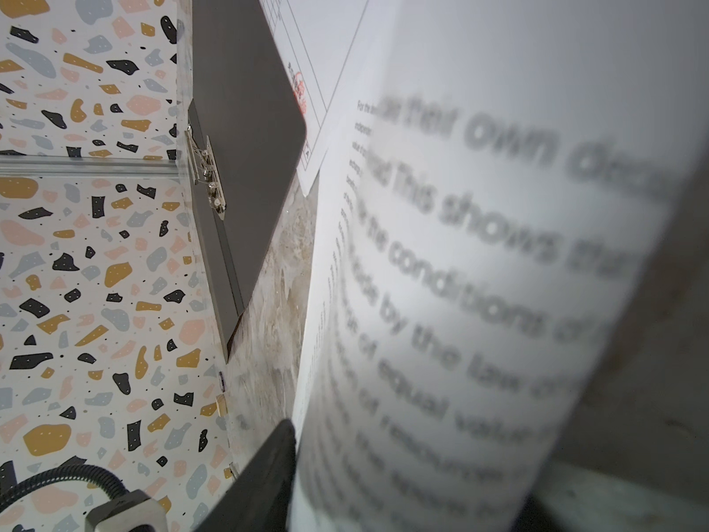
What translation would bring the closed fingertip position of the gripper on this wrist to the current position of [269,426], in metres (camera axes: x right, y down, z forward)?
(-0.095, 0.110, 0.230)

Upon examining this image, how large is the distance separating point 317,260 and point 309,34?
99 mm

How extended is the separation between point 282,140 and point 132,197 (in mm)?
806

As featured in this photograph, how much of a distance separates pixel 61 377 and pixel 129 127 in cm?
51.3

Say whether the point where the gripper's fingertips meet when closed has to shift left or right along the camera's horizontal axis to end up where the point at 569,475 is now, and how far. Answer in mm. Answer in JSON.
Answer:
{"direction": "right", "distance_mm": 43}

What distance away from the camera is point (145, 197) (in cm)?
80.5

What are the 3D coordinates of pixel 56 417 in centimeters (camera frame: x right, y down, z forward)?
(-59.4, 28.4, 64.1)

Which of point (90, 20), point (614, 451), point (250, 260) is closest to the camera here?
point (614, 451)

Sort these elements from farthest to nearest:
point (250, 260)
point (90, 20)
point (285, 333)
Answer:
point (90, 20) → point (250, 260) → point (285, 333)

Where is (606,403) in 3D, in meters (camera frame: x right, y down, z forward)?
(0.051, 0.026, 0.057)

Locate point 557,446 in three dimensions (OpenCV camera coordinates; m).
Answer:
(0.048, 0.039, 0.066)

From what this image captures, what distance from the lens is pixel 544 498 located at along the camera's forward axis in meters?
0.07

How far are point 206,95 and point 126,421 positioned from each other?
2.234 ft

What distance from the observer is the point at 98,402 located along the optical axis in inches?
26.48

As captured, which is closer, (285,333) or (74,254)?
(285,333)

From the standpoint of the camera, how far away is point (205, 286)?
2.072 ft

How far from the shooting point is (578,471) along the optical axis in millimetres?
63

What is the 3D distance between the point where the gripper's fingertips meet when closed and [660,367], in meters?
0.07

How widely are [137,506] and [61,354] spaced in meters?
0.67

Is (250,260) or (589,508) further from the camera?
(250,260)

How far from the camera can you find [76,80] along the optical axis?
1.864ft

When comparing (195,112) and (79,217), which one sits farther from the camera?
(79,217)

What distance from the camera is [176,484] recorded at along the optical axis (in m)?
0.69

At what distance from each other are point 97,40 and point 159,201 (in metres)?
0.37

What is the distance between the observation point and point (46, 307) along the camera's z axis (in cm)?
67.6

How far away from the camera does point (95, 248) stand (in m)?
0.73

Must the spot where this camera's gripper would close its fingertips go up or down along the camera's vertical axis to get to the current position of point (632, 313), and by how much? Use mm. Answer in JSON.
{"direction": "up", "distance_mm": 41}
